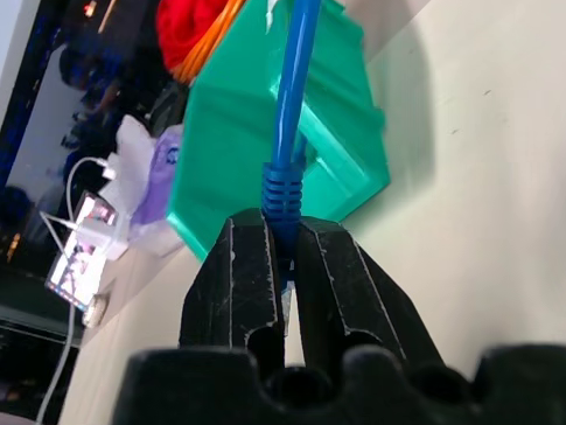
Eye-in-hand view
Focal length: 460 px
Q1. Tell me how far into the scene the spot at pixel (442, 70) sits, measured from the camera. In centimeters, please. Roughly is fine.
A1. 23

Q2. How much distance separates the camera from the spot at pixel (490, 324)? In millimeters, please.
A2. 159

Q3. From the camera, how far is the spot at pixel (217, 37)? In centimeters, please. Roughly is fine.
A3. 37

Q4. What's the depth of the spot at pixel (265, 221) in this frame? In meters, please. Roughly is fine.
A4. 0.09

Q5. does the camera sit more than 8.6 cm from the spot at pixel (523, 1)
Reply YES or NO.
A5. YES.

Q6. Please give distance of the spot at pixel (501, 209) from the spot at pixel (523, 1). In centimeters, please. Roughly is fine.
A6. 9

